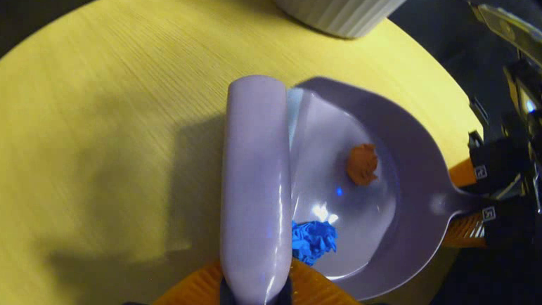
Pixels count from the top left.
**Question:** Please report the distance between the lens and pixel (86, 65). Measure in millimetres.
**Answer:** 169 millimetres

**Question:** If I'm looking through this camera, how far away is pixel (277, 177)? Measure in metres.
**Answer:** 0.117 metres

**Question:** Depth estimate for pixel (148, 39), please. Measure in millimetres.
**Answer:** 202 millimetres

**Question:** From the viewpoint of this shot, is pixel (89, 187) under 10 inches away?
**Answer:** Yes

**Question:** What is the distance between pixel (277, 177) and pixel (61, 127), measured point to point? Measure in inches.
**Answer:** 8.3 inches

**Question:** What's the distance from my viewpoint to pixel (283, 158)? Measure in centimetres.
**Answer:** 12.3 centimetres

